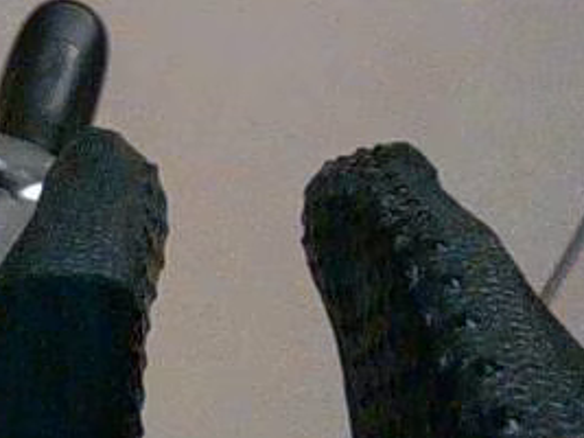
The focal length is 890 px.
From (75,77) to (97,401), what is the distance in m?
0.553

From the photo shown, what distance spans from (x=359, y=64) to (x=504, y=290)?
1.929 feet

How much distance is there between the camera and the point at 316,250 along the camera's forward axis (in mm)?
102

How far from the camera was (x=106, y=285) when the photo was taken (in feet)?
0.230

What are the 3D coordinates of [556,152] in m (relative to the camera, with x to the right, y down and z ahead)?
(0.196, -0.052, 0.687)

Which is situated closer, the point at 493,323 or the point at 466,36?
the point at 493,323

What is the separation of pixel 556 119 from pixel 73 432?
0.664 meters

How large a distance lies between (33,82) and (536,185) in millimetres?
380

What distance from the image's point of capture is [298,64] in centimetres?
63.8

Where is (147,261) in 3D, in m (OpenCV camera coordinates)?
(-0.013, 0.004, 0.078)

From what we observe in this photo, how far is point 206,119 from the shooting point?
631 mm

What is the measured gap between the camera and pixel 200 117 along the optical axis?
2.066 feet

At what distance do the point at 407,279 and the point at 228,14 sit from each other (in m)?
0.572

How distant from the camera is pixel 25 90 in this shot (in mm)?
580

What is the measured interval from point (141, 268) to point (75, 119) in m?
0.542

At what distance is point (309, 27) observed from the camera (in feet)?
2.088

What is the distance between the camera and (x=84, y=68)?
23.27 inches

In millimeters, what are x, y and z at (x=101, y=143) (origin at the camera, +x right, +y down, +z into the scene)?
(-21, -8, 95)

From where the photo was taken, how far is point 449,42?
0.658 m
